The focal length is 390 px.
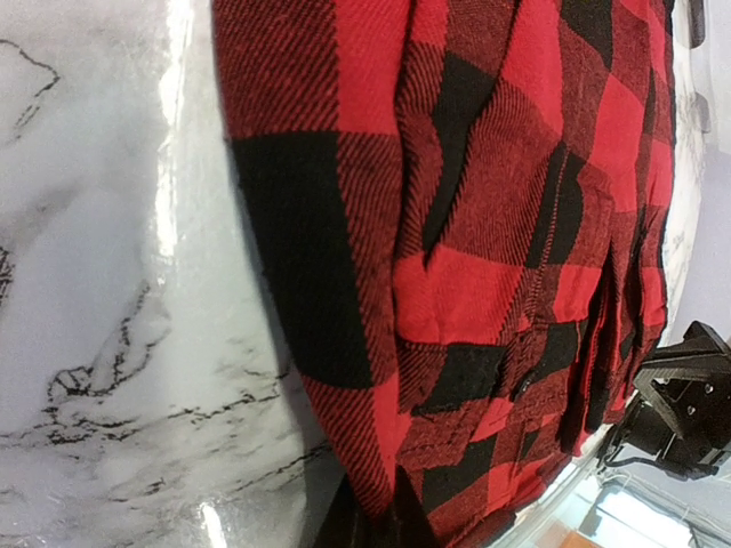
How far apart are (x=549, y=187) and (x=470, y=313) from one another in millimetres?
42

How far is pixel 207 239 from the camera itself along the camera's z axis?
0.058 metres

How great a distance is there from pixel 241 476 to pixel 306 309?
45mm

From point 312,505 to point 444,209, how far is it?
0.083 m

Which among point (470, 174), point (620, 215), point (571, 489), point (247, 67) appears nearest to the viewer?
point (247, 67)

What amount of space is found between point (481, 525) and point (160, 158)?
18.4cm

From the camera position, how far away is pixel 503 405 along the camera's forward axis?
11.1 cm

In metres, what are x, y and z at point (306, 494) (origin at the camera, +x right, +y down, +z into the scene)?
(-0.017, 0.056, 0.089)

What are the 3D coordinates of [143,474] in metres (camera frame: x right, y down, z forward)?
(-0.045, 0.038, 0.060)

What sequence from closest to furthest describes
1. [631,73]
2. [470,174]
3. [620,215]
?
[470,174], [631,73], [620,215]

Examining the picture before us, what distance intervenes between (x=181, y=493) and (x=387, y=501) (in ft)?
0.146

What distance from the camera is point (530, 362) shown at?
0.367 feet

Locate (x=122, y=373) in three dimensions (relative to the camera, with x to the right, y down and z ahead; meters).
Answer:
(-0.042, 0.015, 0.054)

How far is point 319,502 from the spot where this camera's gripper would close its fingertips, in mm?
17

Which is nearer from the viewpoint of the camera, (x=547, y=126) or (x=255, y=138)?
(x=255, y=138)

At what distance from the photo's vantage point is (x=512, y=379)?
106 mm

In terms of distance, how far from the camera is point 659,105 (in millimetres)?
154

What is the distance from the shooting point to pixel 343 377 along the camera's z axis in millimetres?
65

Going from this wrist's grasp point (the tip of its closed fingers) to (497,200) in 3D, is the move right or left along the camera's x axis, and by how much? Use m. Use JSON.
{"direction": "right", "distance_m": 0.027}

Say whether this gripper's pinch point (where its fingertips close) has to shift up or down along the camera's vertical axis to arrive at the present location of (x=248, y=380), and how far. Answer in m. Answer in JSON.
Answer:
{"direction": "up", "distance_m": 0.034}

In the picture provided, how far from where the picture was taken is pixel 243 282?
6.4 cm

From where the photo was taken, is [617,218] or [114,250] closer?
[114,250]

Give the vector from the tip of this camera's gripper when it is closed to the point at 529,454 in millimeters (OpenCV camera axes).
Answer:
(71, 26, 62)

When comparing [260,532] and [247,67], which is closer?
[247,67]

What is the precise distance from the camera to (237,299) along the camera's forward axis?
64 mm

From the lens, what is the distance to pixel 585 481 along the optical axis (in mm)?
382
